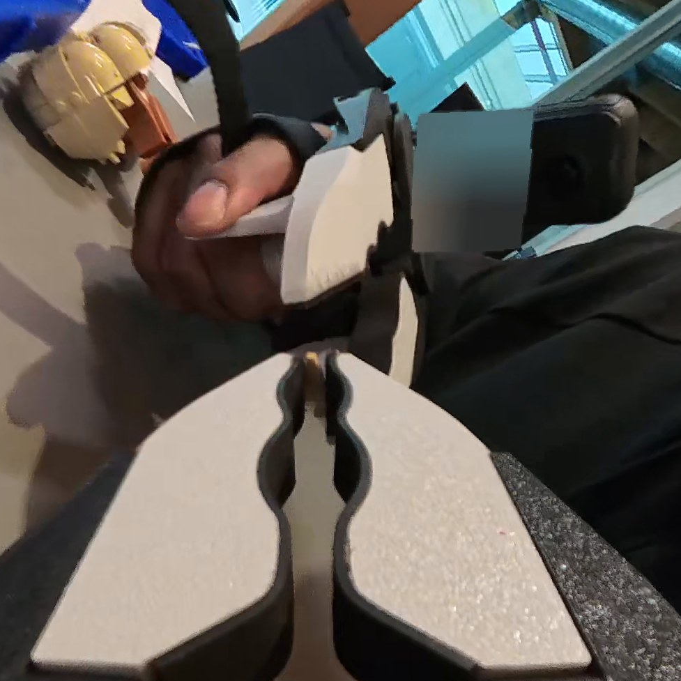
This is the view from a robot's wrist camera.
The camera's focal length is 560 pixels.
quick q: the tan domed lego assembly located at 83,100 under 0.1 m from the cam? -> no
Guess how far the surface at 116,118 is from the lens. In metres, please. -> 0.276
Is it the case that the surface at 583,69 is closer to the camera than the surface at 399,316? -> no
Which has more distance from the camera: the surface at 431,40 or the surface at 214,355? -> surface at 431,40
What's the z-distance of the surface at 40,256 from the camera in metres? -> 0.229
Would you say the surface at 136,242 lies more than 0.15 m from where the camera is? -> yes
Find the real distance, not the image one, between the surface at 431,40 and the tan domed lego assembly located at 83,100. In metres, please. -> 5.639
